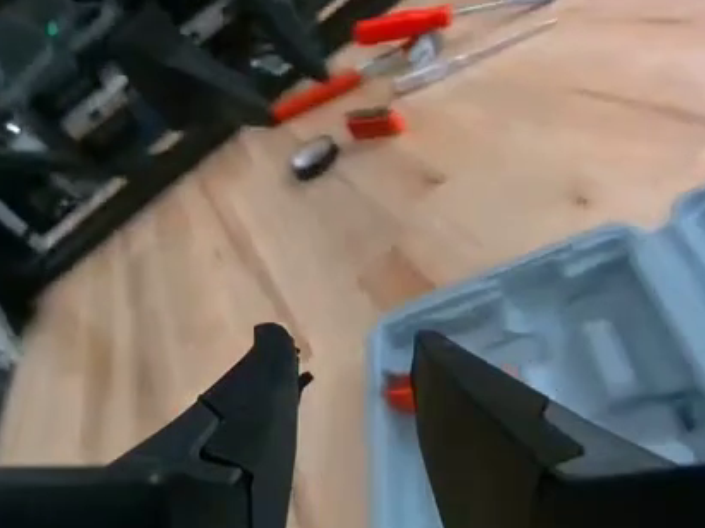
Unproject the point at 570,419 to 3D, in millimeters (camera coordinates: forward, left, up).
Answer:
(72, -27, -19)

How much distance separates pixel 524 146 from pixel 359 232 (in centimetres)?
11.4

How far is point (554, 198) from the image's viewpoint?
0.982 ft

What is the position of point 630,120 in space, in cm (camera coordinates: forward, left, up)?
(31.1, -14.9, 7.7)

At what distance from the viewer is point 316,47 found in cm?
24.5

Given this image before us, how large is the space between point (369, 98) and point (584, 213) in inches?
10.63

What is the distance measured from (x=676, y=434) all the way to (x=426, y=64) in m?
0.370

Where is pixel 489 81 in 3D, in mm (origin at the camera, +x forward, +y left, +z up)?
(415, -100, 134)

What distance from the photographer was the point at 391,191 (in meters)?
0.382

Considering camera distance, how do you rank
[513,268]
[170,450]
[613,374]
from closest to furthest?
[170,450] < [613,374] < [513,268]

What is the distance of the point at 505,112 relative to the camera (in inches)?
14.88

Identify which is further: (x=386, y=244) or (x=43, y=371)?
(x=43, y=371)

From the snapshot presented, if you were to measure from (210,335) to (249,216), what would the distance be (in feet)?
0.416

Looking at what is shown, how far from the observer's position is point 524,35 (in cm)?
43.8

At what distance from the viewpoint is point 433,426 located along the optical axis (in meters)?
0.091

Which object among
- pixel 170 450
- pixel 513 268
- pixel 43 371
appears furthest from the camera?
pixel 43 371

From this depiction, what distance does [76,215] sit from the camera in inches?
27.27

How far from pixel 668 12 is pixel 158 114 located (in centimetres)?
32.1

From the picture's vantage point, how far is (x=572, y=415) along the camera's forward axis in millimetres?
72

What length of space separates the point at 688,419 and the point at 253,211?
0.357 metres

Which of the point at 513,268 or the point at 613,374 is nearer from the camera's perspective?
the point at 613,374

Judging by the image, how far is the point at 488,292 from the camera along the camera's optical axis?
0.258 metres

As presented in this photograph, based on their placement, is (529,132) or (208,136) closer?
(529,132)
